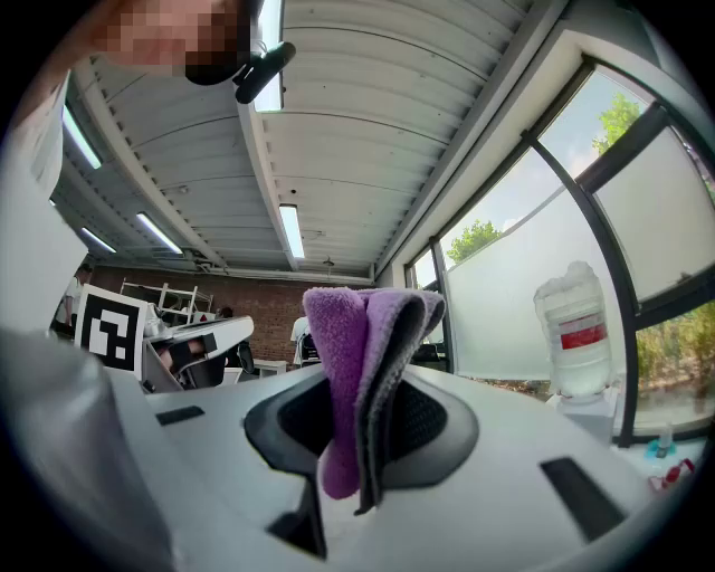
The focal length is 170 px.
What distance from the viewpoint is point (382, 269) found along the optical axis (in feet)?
11.429

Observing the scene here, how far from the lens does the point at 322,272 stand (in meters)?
3.851

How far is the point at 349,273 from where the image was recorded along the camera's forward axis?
13.306 feet

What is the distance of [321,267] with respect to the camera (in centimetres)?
373.7

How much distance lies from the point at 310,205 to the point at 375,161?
1022 millimetres

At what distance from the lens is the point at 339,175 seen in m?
1.660

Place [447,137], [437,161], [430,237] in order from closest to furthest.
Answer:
1. [447,137]
2. [437,161]
3. [430,237]

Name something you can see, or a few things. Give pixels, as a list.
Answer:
- folded purple cloth (361,356)

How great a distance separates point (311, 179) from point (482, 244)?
6.419 feet

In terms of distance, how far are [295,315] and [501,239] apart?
3.488 m

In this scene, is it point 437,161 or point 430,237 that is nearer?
point 437,161

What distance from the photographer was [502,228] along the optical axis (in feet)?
4.054

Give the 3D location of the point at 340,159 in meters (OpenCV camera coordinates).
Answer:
(-0.227, -1.226, 1.469)

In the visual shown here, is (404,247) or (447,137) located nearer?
(447,137)

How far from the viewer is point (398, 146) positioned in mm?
1342

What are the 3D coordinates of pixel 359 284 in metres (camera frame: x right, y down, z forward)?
(-0.083, 0.066, 3.848)

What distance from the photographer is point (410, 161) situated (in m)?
1.486

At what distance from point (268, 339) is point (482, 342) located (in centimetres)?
345.8
